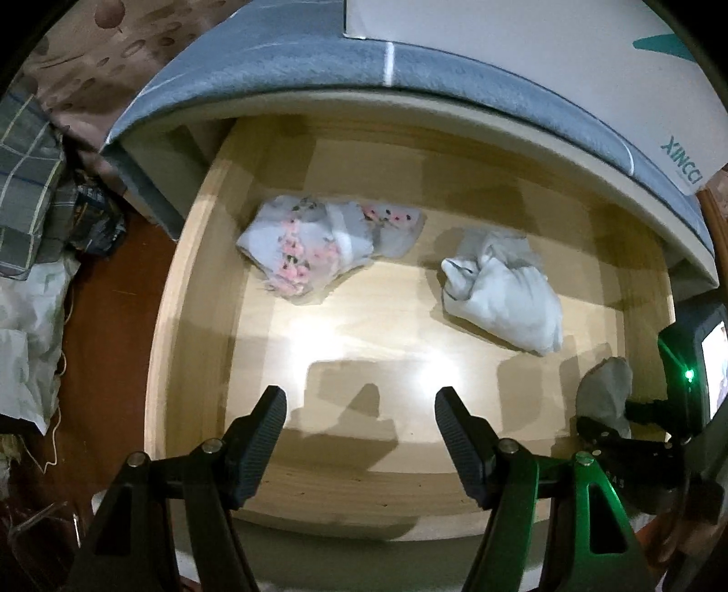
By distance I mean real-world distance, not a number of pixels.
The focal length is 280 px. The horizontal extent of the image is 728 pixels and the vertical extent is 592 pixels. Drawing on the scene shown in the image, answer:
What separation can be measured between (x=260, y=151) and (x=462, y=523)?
0.926ft

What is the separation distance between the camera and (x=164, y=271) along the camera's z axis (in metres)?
0.54

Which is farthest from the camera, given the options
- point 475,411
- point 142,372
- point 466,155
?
point 142,372

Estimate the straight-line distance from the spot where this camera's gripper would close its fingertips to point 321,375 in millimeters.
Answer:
71

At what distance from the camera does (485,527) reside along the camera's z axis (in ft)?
0.35

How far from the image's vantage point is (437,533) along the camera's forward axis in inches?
4.21

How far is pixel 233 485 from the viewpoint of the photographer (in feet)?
0.20

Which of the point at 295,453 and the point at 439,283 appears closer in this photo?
the point at 295,453

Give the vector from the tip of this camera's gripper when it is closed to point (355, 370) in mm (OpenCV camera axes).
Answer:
(-3, 6, 67)

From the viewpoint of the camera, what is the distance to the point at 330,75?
0.07m

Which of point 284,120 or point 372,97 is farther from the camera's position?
point 284,120

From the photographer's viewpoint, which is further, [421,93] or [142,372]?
[142,372]

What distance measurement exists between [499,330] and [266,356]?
0.555ft

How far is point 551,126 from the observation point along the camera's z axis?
76 millimetres

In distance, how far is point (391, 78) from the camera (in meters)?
0.07

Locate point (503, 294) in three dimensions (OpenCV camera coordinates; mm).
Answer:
(98, -13, 173)

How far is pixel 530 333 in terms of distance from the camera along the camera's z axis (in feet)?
0.58

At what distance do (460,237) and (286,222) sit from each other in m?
0.15

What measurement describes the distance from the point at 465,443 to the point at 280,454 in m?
0.15

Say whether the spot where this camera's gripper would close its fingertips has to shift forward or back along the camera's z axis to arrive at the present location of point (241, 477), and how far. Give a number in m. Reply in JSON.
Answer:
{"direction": "back", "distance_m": 0.067}

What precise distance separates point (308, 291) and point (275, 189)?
0.352ft

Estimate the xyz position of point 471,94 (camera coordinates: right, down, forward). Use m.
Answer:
(0.041, -0.080, 0.074)

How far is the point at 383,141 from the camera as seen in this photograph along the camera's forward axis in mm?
239

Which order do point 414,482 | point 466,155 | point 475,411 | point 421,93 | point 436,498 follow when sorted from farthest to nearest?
point 466,155 > point 475,411 > point 414,482 > point 436,498 > point 421,93

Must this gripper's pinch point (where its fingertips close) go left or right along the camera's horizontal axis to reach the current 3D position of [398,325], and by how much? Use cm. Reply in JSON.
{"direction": "right", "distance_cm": 2.9}

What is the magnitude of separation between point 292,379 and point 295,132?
0.752 ft

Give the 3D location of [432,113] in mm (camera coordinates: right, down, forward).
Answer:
(27, -73, 81)
